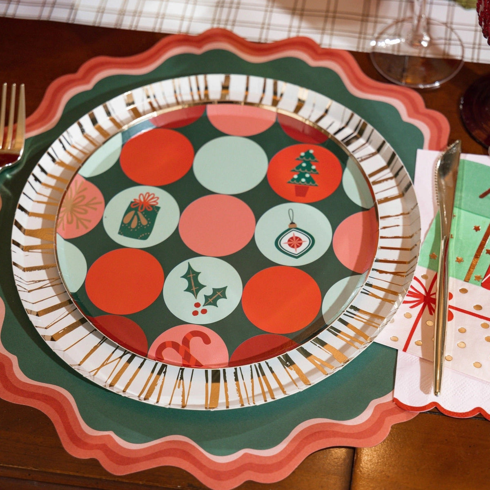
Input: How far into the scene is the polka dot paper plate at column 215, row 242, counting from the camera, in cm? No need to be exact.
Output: 51
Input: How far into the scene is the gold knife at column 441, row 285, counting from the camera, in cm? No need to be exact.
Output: 48
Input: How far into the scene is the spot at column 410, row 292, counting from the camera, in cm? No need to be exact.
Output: 50
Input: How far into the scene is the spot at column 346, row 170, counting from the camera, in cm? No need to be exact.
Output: 53
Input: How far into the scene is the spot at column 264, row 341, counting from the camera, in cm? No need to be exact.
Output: 47
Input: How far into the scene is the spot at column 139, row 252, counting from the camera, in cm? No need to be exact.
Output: 51
